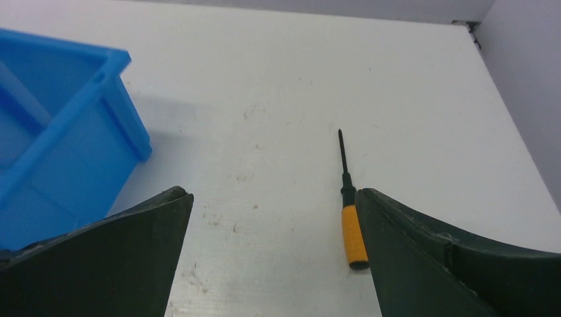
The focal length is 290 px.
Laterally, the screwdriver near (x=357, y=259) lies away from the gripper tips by 69 millimeters to the right.
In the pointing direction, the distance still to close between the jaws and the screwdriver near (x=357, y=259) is 6 millimeters.
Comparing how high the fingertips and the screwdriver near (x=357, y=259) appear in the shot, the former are higher.
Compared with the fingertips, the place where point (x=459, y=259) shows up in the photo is lower.
